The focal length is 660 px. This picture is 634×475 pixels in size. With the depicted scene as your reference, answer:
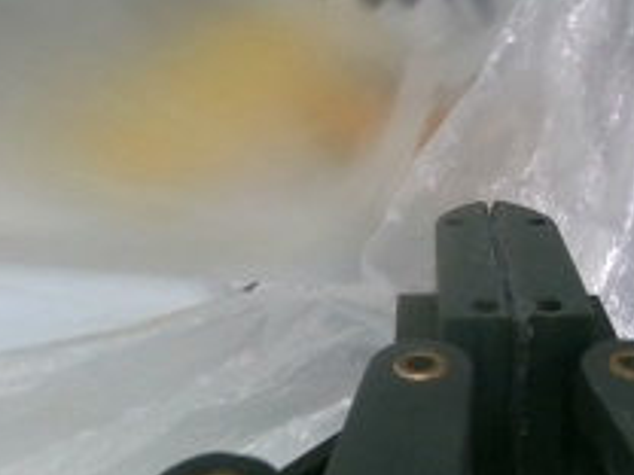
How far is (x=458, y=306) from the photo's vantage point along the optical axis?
8.1 cm

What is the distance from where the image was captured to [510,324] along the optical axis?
0.254 ft

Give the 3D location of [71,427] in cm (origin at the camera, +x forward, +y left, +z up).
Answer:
(26.1, 8.7, -6.9)

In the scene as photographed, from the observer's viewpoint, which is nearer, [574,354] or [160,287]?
[574,354]

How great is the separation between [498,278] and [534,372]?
0.01m

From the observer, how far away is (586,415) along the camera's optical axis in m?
0.07

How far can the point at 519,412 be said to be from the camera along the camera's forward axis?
0.257ft

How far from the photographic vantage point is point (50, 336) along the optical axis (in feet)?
0.97

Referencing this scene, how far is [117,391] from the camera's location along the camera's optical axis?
26.7cm

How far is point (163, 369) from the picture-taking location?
27.0 cm

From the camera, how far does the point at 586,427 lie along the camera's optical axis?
0.07m

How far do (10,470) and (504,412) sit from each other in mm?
223

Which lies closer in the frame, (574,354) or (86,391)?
(574,354)

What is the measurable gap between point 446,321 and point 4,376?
0.25 m

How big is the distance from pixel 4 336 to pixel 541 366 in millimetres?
271

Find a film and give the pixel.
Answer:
(632, 80)

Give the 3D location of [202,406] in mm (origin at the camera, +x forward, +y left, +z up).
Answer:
(259, 41, -63)

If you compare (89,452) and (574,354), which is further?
(89,452)
